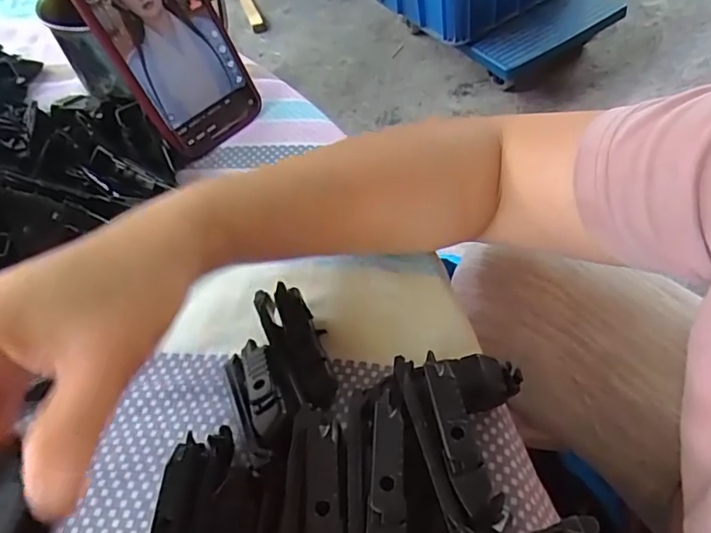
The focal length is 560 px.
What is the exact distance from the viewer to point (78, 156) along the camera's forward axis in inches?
15.25

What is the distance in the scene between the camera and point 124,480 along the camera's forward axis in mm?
278

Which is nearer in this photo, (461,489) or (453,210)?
(461,489)

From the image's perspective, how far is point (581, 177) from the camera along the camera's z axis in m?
0.284

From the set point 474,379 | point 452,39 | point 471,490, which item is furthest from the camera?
point 452,39

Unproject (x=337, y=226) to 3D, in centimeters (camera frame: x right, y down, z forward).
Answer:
(-0.9, -2.1, 29.0)

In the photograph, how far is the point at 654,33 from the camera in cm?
181.4

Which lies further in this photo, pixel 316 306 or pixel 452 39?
pixel 452 39

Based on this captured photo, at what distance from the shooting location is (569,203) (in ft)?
0.976

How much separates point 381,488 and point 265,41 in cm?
206.7

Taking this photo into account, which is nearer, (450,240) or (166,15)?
(450,240)

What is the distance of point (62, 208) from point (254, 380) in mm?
167

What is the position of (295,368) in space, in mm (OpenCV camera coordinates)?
(-27, 47, 272)

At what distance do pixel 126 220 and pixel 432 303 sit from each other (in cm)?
16.2

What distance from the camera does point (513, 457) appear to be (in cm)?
25.8

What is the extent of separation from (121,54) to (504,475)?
33.0 centimetres

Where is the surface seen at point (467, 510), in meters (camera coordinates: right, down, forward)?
(0.042, 0.089, 0.211)

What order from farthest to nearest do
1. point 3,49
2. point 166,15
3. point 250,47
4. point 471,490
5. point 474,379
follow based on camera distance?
point 250,47 > point 3,49 > point 166,15 > point 474,379 > point 471,490

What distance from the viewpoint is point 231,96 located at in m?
0.410

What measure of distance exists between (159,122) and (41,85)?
0.176 metres

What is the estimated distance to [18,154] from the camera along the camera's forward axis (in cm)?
37.2

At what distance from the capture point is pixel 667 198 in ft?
0.819

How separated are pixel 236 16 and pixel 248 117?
183.1 centimetres
